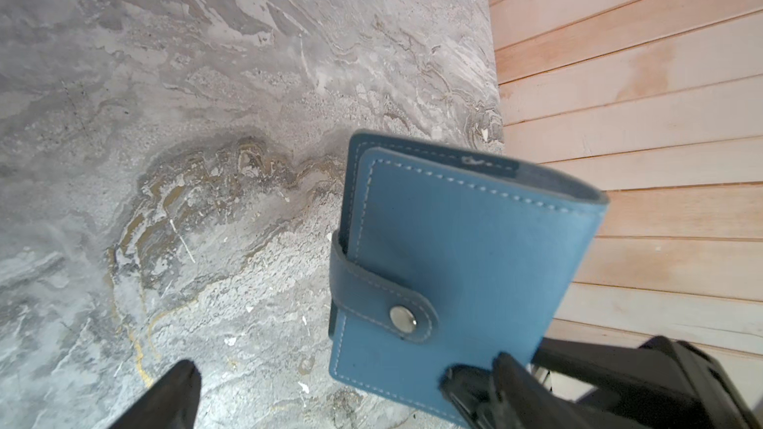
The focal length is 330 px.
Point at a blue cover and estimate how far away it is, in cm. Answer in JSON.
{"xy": [463, 239], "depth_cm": 10.1}
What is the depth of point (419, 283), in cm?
11.3
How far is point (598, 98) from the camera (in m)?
0.493
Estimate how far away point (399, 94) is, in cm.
33.0
